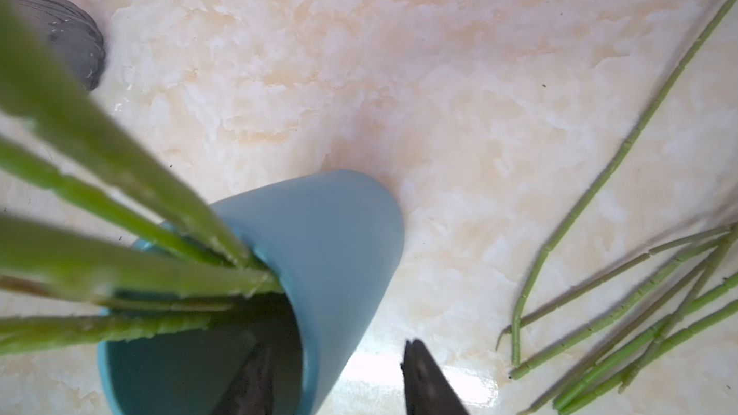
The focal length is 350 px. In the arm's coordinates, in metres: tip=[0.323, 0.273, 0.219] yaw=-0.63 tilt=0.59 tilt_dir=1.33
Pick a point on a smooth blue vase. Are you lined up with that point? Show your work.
Smooth blue vase: pixel (160, 409)
Going straight down, the gripper lands at: (331, 361)
Gap right in the image ≈ -0.059 m
Gap up in the image ≈ -0.023 m
Image right, in the arm's axes = (cos(yaw), sin(yaw)) = (cos(-0.63), sin(-0.63)) = (0.808, -0.589)
Image up, in the arm's axes = (-sin(yaw), cos(yaw)) = (0.589, 0.808)
Move = gap right · image right + gap up · image up = -0.059 · (0.808, -0.589) + (-0.023) · (0.589, 0.808) = (-0.061, 0.016) m
Target = tip + move = (0.323, 0.273) + (-0.061, 0.016) = (0.262, 0.289) m
Distance to move = √((-0.061)² + 0.016²) = 0.063 m
Lined up (within 0.02 m)? 0.063 ≥ 0.02, so no
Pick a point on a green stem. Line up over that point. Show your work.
Green stem: pixel (689, 331)
Going straight down, the gripper lands at: (331, 361)
Gap right in the image ≈ 0.201 m
Gap up in the image ≈ -0.049 m, after correcting for the viewing angle (in raw pixels, the point is above the landing spot)
Image right, in the arm's axes = (cos(yaw), sin(yaw)) = (cos(-0.63), sin(-0.63)) = (0.808, -0.589)
Image up, in the arm's axes = (-sin(yaw), cos(yaw)) = (0.589, 0.808)
Move = gap right · image right + gap up · image up = 0.201 · (0.808, -0.589) + (-0.049) · (0.589, 0.808) = (0.134, -0.158) m
Target = tip + move = (0.323, 0.273) + (0.134, -0.158) = (0.457, 0.115) m
Distance to move = √(0.134² + (-0.158)²) = 0.207 m
Already lined up (within 0.02 m)? 0.207 ≥ 0.02, so no
